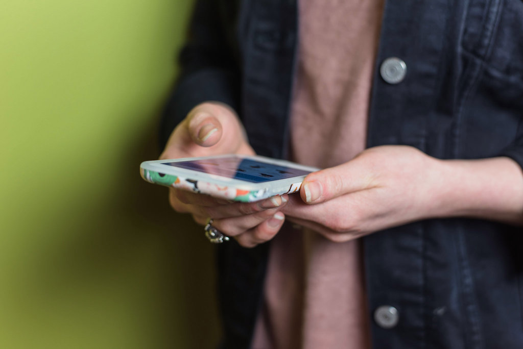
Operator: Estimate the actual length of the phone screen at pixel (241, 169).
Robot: ~12.0 cm
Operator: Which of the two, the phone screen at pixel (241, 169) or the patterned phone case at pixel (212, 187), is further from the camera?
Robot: the phone screen
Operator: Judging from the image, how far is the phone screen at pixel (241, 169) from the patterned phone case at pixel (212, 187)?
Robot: ~7.9 cm
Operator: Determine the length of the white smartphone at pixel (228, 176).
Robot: ~13.2 cm
